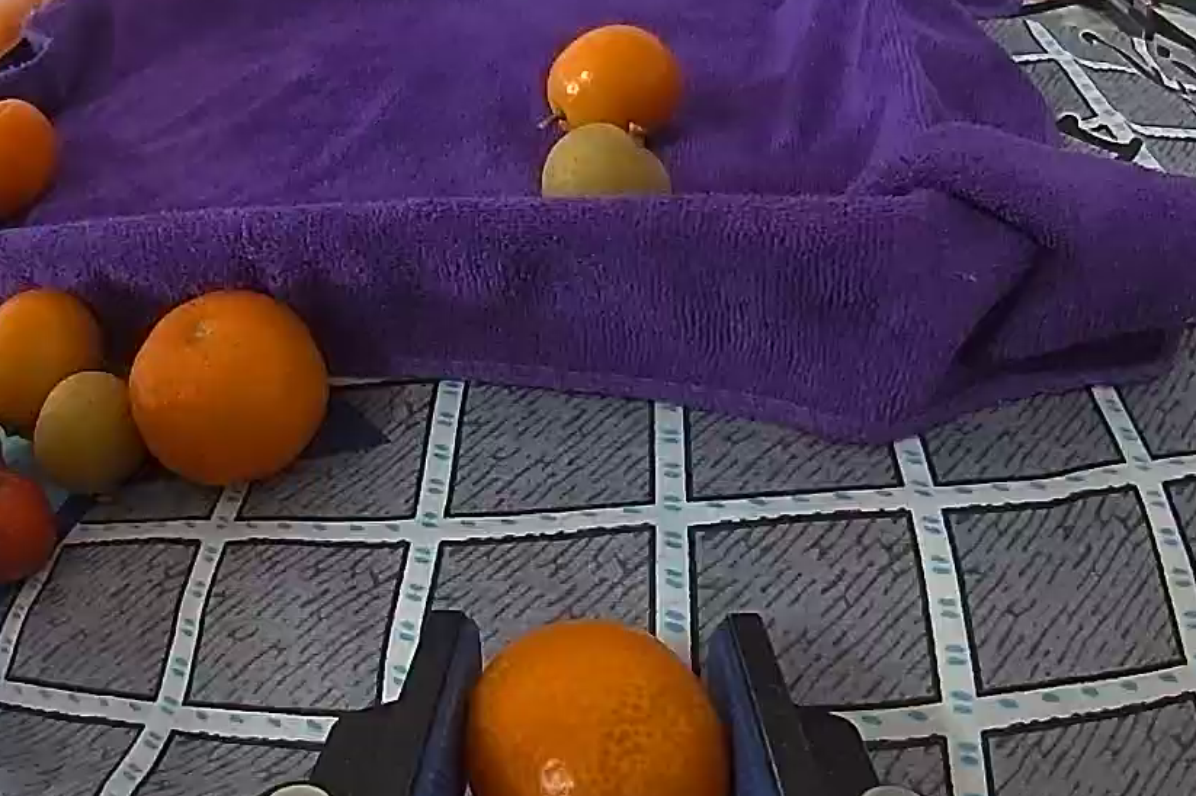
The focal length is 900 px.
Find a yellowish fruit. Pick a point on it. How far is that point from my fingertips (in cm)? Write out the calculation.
Where the fingertips would meet: pixel (602, 659), depth ~ 12.9 cm
Yellowish fruit: pixel (596, 159), depth ~ 17.8 cm
Forward = object depth - fingertip depth = 17.8 - 12.9 = 4.9 cm
Right of the fingertips ~ -0.1 cm
Down from the fingertips ~ -8.8 cm
Total distance = sqrt(forward**2 + right**2 + down**2) = sqrt(4.9**2 + (-0.1)**2 + (-8.8)**2) = 10.1 cm
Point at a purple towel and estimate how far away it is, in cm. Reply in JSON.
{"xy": [879, 244], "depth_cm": 13.9}
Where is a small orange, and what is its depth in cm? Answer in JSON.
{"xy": [596, 763], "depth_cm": 9.2}
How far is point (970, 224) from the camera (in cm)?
13.7
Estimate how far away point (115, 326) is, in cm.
18.0
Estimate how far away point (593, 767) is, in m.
0.09
